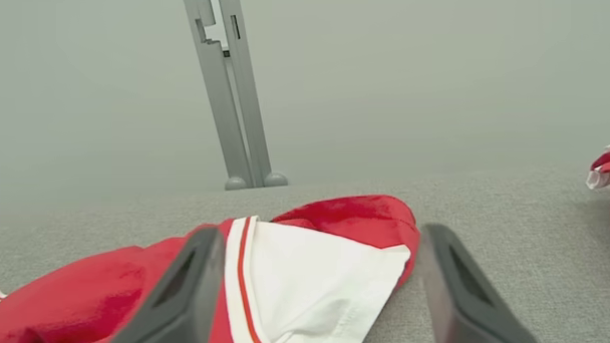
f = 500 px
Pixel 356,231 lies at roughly 0.36 meters from the camera.
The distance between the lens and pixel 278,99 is 0.79 meters.
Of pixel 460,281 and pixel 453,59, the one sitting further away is pixel 453,59.
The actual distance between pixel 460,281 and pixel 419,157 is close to 0.74 meters.
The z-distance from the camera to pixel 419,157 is 0.81 meters.
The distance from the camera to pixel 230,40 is 0.76 meters.
